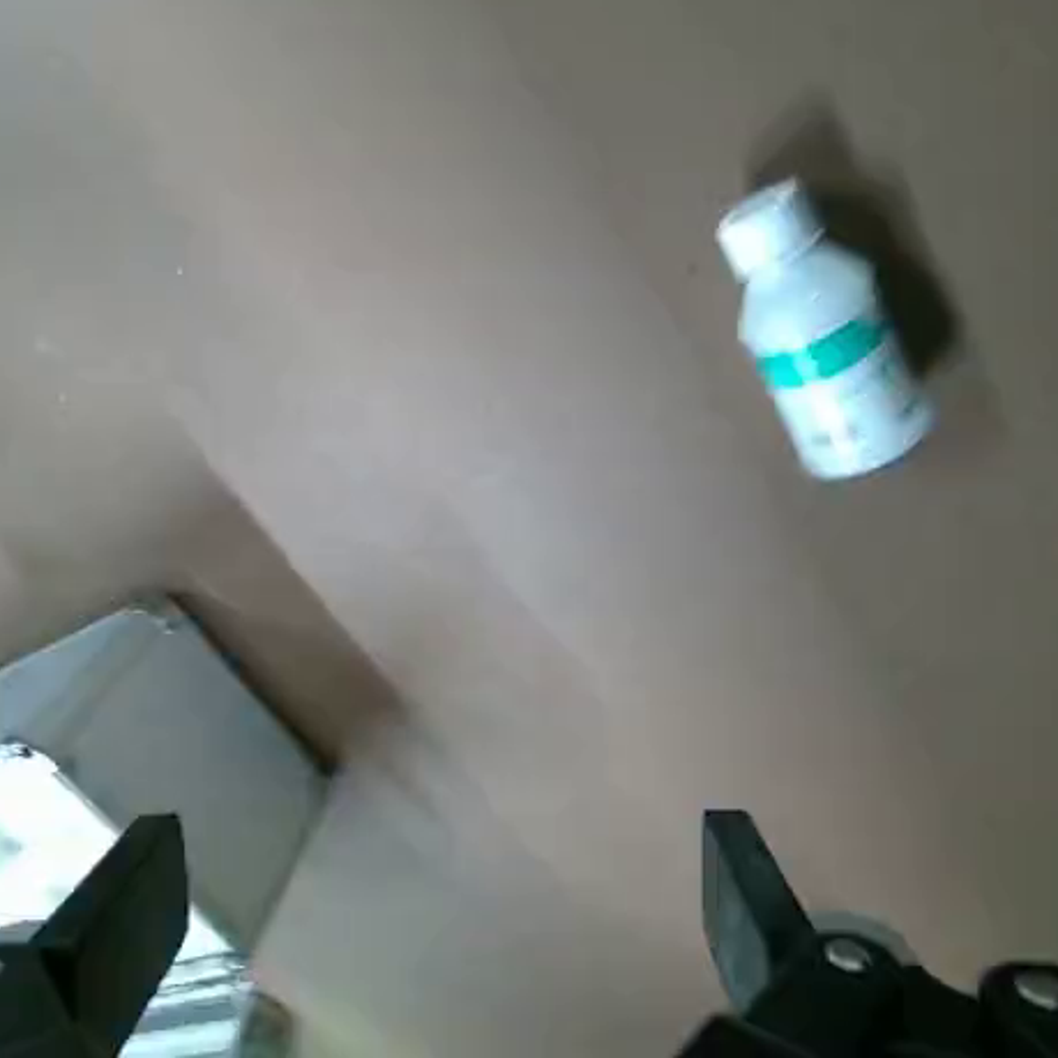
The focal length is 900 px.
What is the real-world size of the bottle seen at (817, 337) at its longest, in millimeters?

about 104 millimeters

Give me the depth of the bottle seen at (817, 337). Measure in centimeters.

about 29.8 centimeters

